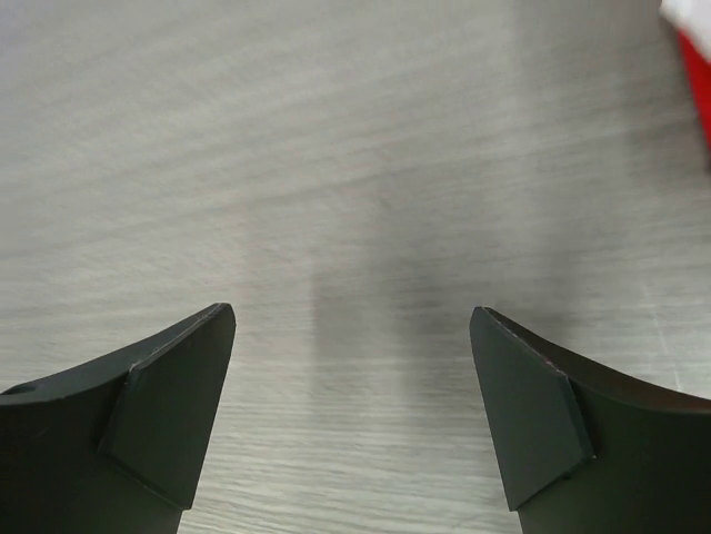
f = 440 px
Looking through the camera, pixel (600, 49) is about 0.161 m away.
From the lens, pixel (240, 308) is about 0.217 m away.
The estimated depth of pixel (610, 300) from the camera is 0.155 m.
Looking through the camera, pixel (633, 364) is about 0.151 m away.
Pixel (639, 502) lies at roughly 0.065 m from the camera.
